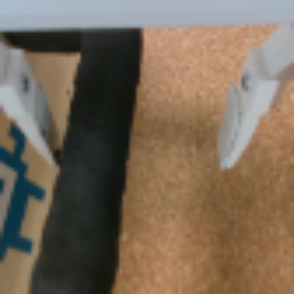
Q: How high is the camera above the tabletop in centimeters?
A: 28.5 cm
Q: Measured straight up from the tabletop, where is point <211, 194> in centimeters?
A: 0.0 cm
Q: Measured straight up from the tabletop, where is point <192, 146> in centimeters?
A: 0.0 cm
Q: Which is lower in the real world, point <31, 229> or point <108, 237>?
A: point <31, 229>
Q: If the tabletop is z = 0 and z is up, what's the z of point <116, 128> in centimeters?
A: 15.4 cm
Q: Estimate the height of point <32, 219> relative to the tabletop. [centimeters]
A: 8.2 cm
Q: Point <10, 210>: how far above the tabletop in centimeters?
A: 10.4 cm
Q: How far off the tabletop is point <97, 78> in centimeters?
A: 15.8 cm
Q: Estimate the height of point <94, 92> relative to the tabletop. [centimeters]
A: 15.9 cm
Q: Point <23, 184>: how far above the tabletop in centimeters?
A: 9.9 cm
